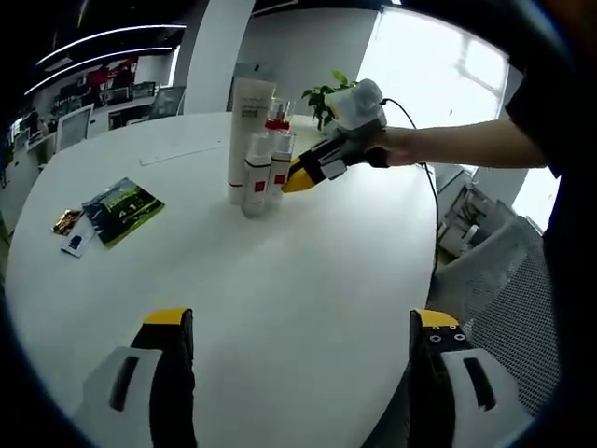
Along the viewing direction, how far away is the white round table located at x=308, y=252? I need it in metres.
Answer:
Estimated at 0.253m.
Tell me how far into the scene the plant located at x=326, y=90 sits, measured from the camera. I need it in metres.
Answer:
That's 0.815m.
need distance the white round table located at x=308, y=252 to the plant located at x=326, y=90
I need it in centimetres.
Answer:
Straight line: 90.6cm.
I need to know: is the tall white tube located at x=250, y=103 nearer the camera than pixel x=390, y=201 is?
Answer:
yep
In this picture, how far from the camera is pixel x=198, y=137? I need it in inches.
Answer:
Approximately 20.0in.
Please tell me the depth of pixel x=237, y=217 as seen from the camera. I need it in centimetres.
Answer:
About 27.2cm from the camera.
